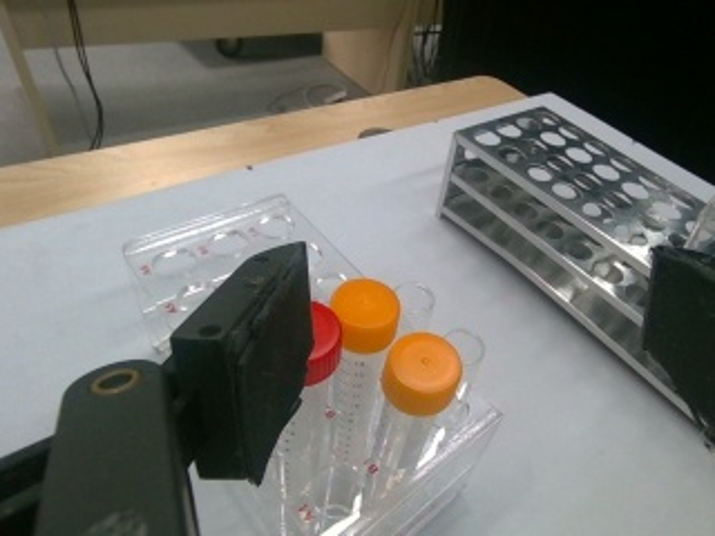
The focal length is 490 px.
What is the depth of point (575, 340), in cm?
31.1
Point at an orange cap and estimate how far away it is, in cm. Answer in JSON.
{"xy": [423, 362], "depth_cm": 13.0}
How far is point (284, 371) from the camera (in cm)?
8.2
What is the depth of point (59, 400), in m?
0.224
